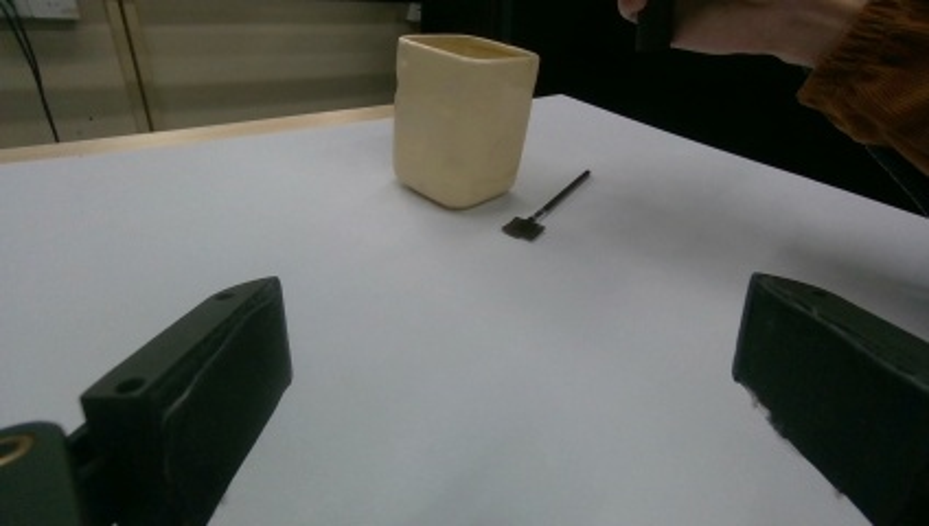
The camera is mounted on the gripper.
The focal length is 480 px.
true width of the cream cup: 98 millimetres
the cream cup depth: 318 millimetres
the white table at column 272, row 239 depth estimate: 300 millimetres
the cream cup at column 465, row 117 to the small black brush at column 544, row 207 dist: 104 millimetres
